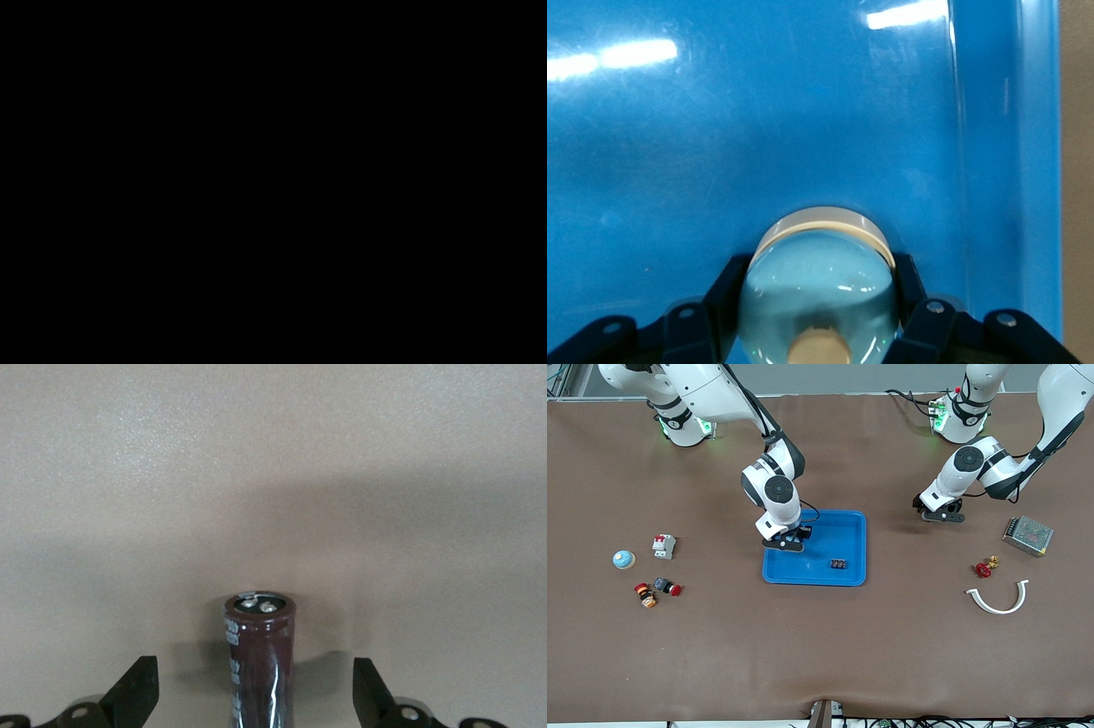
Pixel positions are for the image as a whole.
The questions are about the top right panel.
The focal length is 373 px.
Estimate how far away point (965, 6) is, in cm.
13.0
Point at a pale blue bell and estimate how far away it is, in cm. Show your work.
Pixel: (819, 288)
Endpoints: (743, 285), (895, 285)
Apparent size = 895 - 743 = 152 px
True size ≈ 5.2 cm
Depth = focal length × true size / apparent size = 373 × 5.2 / 152 = 12.8 cm
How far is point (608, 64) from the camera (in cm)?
13.8
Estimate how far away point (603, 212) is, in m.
0.15
